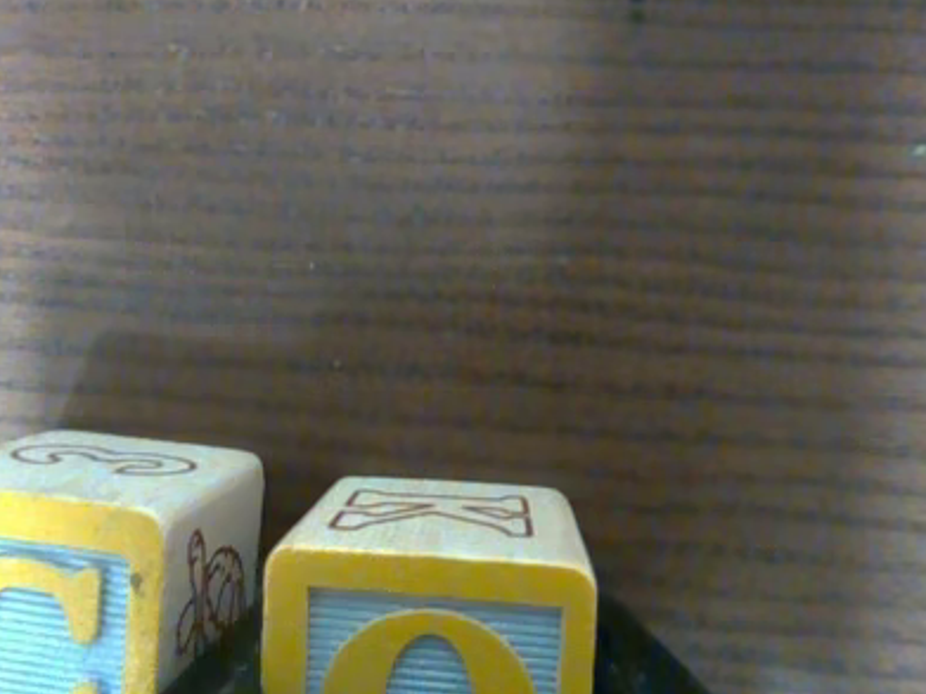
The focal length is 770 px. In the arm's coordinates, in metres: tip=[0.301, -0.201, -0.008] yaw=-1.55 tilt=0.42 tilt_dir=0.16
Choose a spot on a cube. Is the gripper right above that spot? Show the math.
Cube: pixel (432, 586)
Going straight down, the gripper lands at: (422, 637)
Error right in the image ≈ 0.003 m
Error up in the image ≈ 0.015 m
Image right, in the arm's axes = (cos(yaw), sin(yaw)) = (cos(-1.55), sin(-1.55)) = (0.021, -1.000)
Image up, in the arm's axes = (-sin(yaw), cos(yaw)) = (1.000, 0.021)
Move = error right × image right + error up × image up = 0.003 × (0.021, -1.000) + 0.015 × (1.000, 0.021) = (0.015, -0.003) m
New position = tip + move = (0.301, -0.201) + (0.015, -0.003) = (0.316, -0.204) m
Distance to move = √(0.015² + (-0.003)²) = 0.015 m
Lined up (within 0.02 m)? 0.015 < 0.02, so yes
